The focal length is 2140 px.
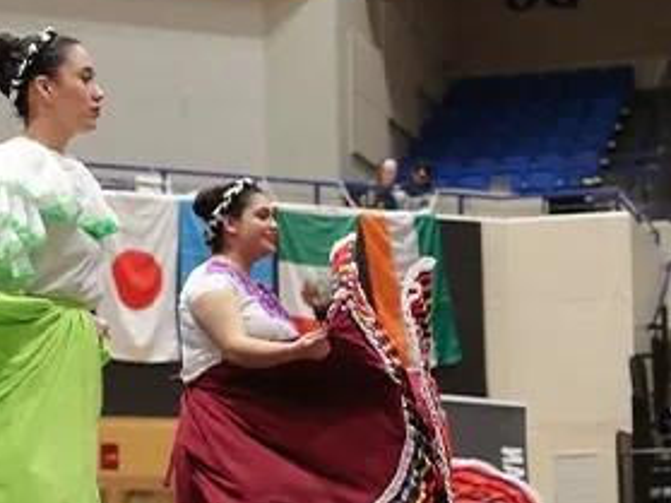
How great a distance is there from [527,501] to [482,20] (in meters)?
15.8

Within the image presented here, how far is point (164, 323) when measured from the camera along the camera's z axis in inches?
494

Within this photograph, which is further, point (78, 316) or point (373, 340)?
point (373, 340)

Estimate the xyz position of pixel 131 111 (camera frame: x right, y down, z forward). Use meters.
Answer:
(-1.49, -1.02, 15.56)

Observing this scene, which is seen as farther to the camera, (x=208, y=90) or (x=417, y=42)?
(x=417, y=42)

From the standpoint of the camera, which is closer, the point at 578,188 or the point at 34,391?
the point at 34,391

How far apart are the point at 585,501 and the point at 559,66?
8699 millimetres

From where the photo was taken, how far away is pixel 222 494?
16.3ft

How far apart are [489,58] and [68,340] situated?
17.6 meters

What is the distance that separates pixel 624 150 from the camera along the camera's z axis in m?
19.8

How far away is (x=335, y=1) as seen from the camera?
16.3 m

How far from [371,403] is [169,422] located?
7650 mm

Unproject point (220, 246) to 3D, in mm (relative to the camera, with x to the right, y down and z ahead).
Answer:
(-296, -12, 5493)

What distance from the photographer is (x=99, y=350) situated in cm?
425

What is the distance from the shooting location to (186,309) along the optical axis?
5.19 metres

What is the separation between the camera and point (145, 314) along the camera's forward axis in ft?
40.9

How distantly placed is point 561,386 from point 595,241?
0.97 m

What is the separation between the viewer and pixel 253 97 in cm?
1622

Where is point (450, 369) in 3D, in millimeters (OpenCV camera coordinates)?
(736, 753, 13772)

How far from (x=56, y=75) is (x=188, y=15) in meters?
11.5

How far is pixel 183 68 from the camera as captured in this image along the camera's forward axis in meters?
15.8

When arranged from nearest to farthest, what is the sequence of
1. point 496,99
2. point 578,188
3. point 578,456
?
point 578,456
point 578,188
point 496,99

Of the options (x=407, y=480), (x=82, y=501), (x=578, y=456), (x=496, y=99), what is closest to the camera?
(x=82, y=501)
